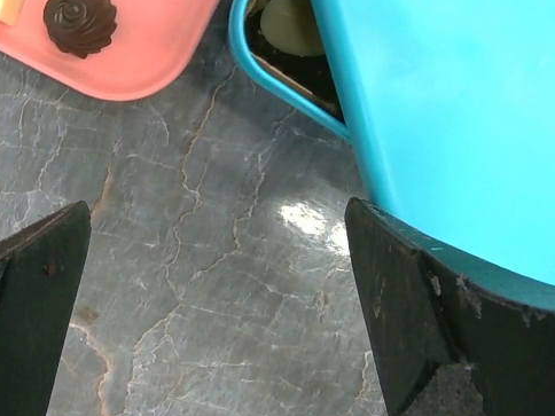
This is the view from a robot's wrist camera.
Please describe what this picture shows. The picture shows two dark gripper fingers open above a grey, veined surface, with a pink tray holding a dark brown swirl at the upper left and light blue objects, including a container with a pale rounded item inside, toward the upper right.
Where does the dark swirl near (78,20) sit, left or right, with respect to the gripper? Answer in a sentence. With respect to the fingers, the dark swirl near (78,20) is located on the left.
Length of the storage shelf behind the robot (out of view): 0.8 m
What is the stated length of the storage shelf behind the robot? 0.8 m
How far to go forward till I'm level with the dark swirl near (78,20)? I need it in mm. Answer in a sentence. The forward distance from the fingertips along the tool axis to the dark swirl near (78,20) is 70 millimeters.
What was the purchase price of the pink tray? The price of the tray cannot be determined from the photo.
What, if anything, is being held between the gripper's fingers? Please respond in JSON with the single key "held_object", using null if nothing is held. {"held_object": null}
